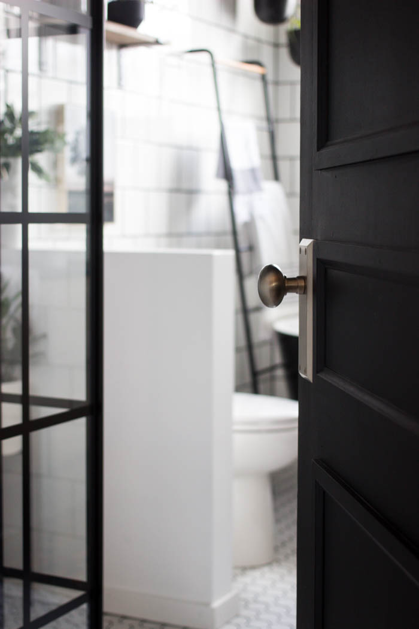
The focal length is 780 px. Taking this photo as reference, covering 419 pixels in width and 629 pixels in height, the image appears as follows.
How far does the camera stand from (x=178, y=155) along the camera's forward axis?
2816 millimetres

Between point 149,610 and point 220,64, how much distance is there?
203 cm

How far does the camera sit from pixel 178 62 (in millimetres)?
2785

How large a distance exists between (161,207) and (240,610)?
53.5 inches

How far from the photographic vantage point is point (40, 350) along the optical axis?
1.47 metres

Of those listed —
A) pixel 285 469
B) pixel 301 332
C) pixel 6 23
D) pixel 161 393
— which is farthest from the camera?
pixel 285 469

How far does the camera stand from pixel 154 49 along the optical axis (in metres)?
2.63

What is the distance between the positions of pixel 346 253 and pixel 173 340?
123 centimetres

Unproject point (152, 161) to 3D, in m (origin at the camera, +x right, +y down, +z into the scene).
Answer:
(-0.20, -0.52, 2.66)

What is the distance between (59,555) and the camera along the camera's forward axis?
1537 millimetres

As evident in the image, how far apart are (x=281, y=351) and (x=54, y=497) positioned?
5.68ft

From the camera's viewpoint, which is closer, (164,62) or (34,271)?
(34,271)

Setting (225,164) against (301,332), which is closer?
(301,332)

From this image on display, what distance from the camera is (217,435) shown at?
6.47ft

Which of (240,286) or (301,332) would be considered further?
(240,286)

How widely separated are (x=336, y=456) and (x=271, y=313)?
2170 mm

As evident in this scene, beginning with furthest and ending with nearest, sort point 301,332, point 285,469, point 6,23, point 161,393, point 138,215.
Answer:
point 285,469
point 138,215
point 161,393
point 6,23
point 301,332

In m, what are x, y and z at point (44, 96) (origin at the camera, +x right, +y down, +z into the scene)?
(-0.32, -0.42, 1.51)

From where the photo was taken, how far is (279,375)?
3.53 m

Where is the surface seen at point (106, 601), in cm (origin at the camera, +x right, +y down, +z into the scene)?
(-28, 77, 209)

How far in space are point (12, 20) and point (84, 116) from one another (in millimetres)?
208

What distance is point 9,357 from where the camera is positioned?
1630mm

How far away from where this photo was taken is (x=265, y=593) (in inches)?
85.0
